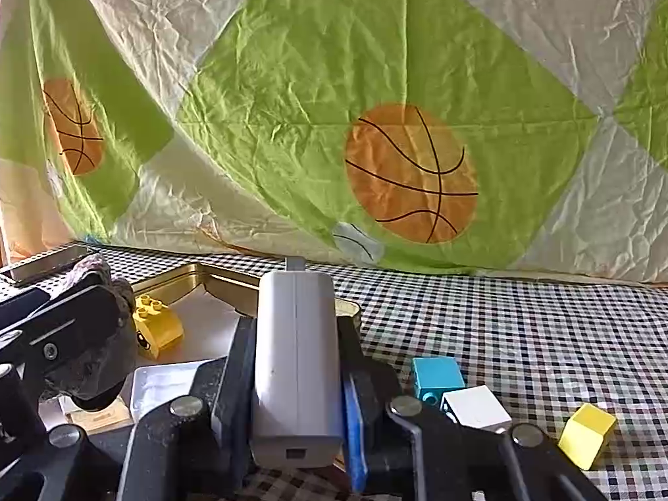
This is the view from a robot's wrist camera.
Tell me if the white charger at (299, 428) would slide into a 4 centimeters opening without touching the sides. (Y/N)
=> Y.
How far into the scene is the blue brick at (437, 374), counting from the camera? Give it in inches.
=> 9.7 inches or so.
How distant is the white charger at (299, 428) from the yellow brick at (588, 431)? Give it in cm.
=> Roughly 20.9 centimeters.
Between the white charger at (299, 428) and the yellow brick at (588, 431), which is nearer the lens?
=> The white charger is closer.
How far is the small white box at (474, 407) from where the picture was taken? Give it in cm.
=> The small white box at (474, 407) sits about 20.6 centimeters away.
